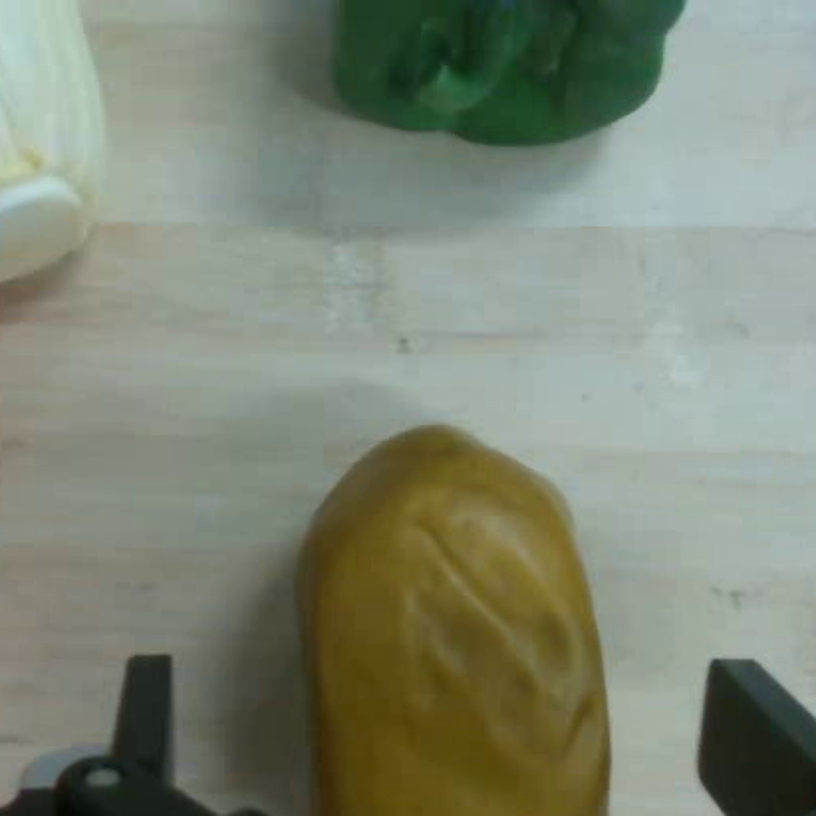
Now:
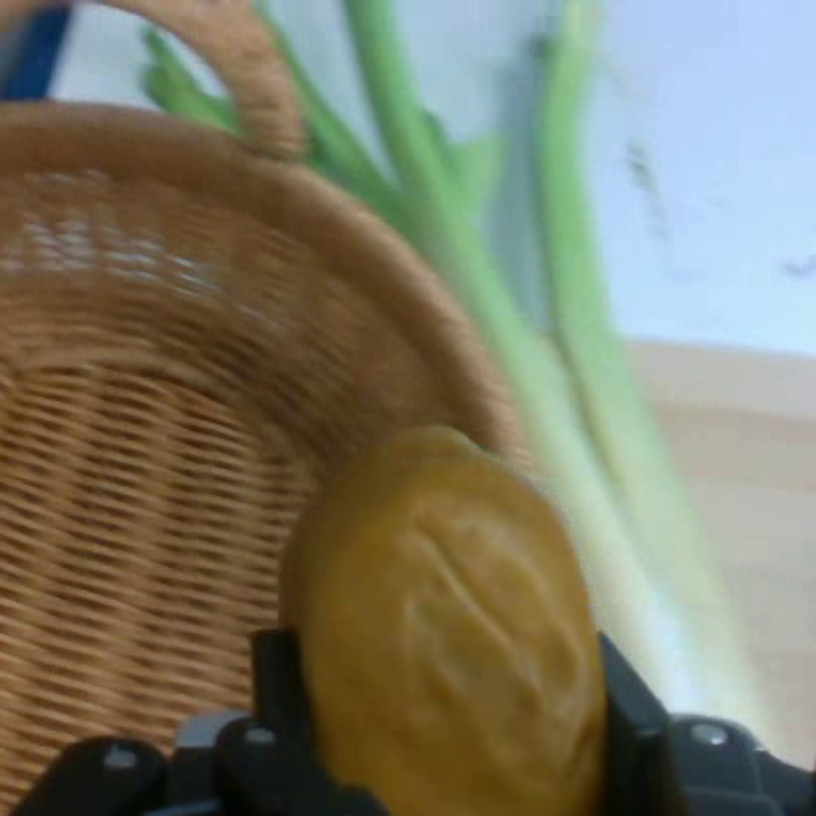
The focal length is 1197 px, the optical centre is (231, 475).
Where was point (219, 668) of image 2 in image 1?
out of view
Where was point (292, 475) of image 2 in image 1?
out of view
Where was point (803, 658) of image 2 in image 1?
[177, 37]
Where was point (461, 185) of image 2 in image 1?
out of view
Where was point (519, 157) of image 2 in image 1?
out of view
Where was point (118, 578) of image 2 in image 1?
out of view
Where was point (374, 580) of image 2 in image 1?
moved
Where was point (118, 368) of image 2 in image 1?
out of view
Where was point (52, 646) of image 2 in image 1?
out of view
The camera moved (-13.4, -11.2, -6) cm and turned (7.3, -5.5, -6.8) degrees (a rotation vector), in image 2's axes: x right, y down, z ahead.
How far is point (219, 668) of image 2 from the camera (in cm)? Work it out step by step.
Match in image 1: out of view, so can't triangulate
Estimated depth ≈ 34.6 cm
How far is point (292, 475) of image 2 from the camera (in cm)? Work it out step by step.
Match in image 1: out of view, so can't triangulate
Estimated depth ≈ 36.4 cm
